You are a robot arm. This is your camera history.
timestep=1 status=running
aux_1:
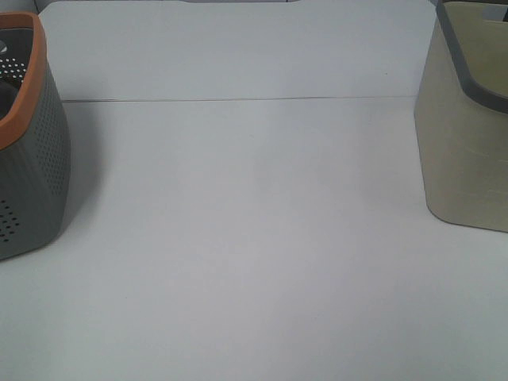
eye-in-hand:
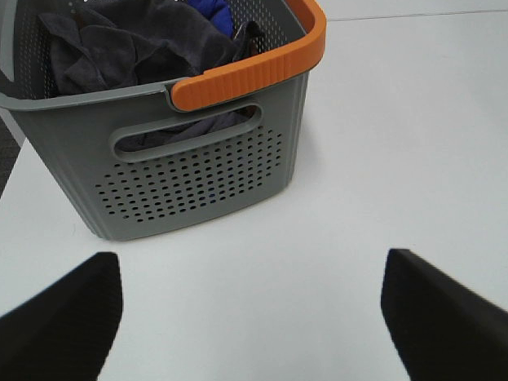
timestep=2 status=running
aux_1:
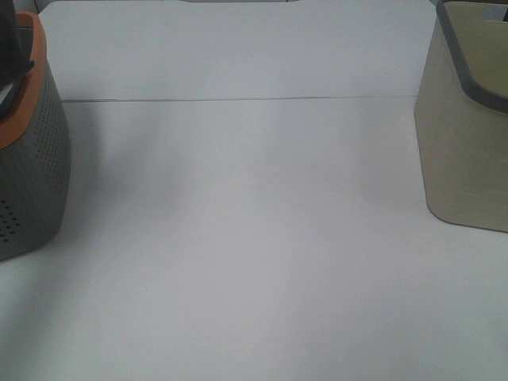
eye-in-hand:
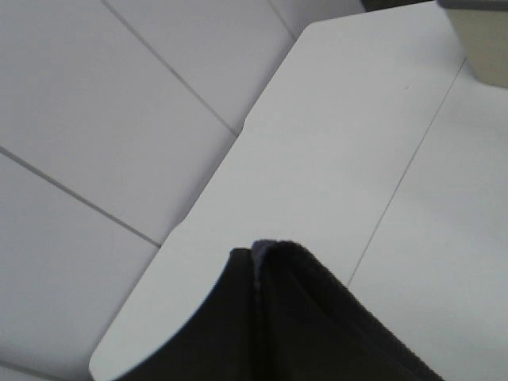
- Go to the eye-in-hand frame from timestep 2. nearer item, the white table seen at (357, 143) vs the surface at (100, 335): The white table seen at (357, 143).
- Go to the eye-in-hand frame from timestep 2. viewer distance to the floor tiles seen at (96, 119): 97 centimeters.
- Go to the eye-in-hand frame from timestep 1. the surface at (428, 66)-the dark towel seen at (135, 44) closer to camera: The dark towel seen at (135, 44).
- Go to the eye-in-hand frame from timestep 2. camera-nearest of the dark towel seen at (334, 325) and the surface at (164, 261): The dark towel seen at (334, 325).
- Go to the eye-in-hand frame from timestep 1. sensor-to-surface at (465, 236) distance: 42 centimeters.
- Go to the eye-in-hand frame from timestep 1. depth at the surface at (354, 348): 35 centimeters.
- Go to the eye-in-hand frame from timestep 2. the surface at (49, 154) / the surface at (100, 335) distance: 51 centimeters.
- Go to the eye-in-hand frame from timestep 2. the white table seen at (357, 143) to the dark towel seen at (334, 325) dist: 83 centimeters.
